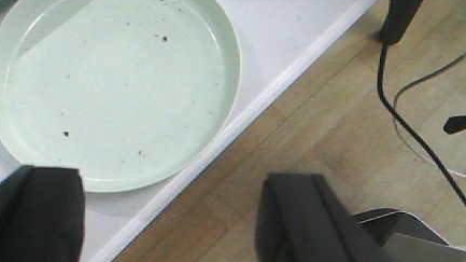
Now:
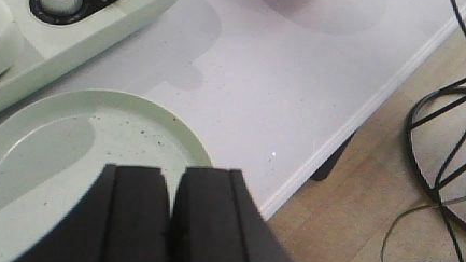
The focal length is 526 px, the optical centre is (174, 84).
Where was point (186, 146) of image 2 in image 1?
[207, 10]
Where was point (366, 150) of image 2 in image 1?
[445, 8]
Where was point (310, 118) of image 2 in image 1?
out of view
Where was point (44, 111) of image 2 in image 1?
out of view
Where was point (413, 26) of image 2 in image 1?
out of view
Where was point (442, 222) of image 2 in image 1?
out of view
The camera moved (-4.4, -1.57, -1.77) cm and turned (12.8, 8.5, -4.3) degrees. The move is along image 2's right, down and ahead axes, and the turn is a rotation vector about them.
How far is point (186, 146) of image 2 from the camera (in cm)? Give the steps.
In image 1: (207, 10)
Lens distortion: small
With the camera's turn undone = (207, 10) rotated by (-12.8, -8.5, 4.3) degrees = (130, 128)
Shift in x = 130 − 186 = -56 px
Pixels from centre = 130 − 174 = -44 px
Depth = (focal length × move right − pixels from centre × move ahead) / shift = (526 × (-4.4) − (-44) × (-1.77)) / (-56) = (-2314.4 − 77.88) / (-56) = -2392.28 / (-56) = 42.7 cm
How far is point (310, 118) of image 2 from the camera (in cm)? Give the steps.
In image 1: out of view, so can't triangulate
Depth ≈ 47.0 cm
